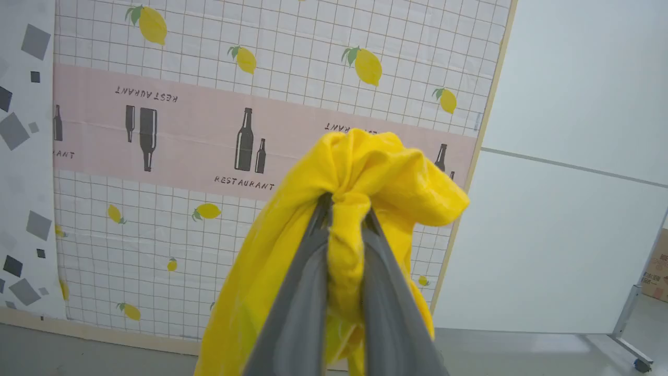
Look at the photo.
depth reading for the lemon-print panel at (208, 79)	68.9cm
